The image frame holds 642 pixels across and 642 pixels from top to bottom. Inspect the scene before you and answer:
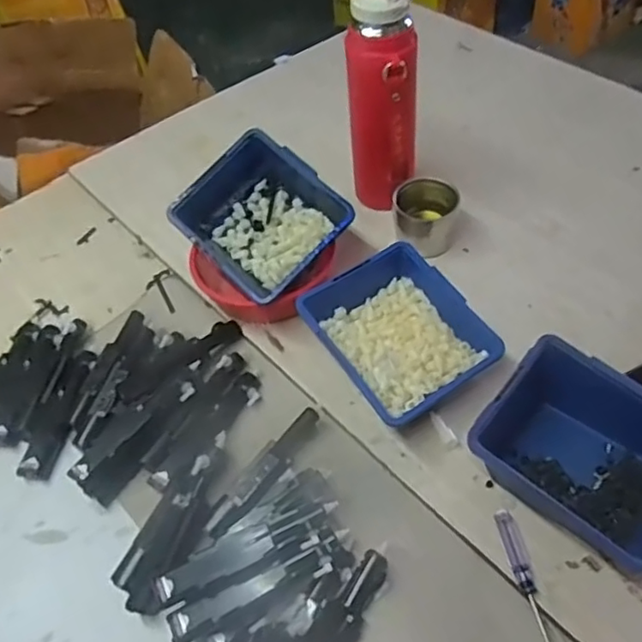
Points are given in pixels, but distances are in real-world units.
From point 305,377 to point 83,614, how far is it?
23.8 cm

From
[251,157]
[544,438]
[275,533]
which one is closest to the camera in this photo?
[275,533]

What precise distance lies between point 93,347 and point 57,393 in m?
0.056

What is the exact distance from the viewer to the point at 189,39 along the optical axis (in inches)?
84.09

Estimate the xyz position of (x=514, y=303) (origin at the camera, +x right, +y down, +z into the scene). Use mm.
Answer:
(184, -17, 567)

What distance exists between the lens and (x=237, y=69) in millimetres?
2257

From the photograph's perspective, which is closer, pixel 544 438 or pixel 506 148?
pixel 544 438

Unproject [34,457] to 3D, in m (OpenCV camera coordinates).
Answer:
(-0.230, 0.110, 0.516)

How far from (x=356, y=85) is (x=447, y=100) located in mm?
251

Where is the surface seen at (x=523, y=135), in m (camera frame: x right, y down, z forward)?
(0.242, -0.222, 0.710)

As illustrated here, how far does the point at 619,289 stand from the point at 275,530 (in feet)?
1.277

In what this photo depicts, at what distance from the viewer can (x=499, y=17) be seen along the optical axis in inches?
74.12

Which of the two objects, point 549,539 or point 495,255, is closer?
point 549,539

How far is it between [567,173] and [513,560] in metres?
0.433

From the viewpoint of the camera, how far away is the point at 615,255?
59.4 centimetres

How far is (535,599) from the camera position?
0.407m

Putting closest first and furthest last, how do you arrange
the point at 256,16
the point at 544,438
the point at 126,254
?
the point at 544,438 < the point at 126,254 < the point at 256,16

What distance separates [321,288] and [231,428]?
140 millimetres

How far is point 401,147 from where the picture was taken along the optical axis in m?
0.573

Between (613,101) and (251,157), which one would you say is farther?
(613,101)

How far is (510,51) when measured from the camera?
0.819 meters

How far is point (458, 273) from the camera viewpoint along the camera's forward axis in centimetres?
59.5

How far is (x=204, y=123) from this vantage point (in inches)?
29.64
